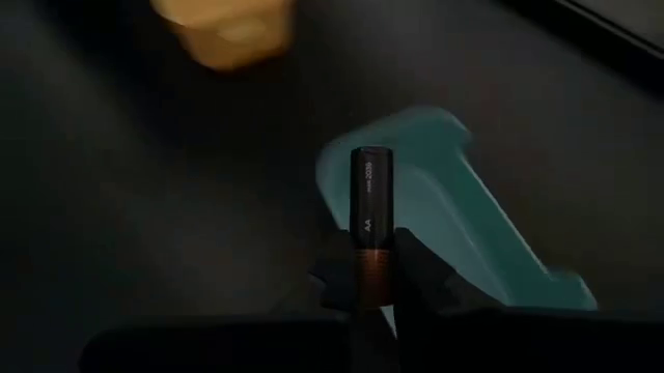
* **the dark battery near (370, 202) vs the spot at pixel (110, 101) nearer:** The dark battery near (370, 202)
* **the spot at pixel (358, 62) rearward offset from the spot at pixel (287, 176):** 5.8 cm
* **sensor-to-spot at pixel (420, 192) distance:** 26.0 cm
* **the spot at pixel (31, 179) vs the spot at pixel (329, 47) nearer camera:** The spot at pixel (31, 179)
